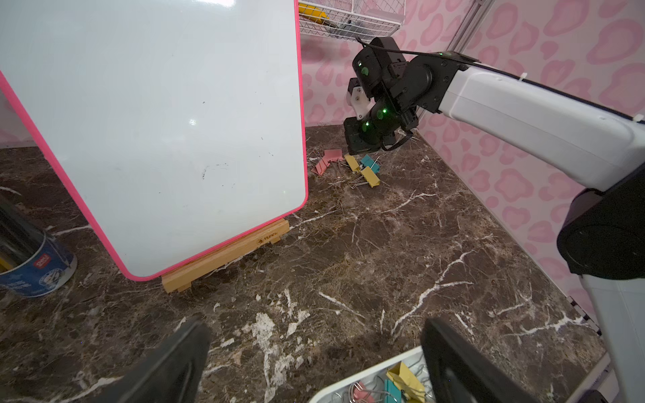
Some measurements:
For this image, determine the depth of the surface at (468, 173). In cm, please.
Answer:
72.7 cm
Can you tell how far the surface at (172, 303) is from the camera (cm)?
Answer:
32.8 cm
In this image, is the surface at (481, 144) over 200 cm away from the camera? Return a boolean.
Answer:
false
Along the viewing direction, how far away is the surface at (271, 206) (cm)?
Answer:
36.9 cm
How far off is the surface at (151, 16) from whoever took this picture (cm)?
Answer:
20.7 cm
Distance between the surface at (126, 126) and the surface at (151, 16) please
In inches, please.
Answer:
3.9 in
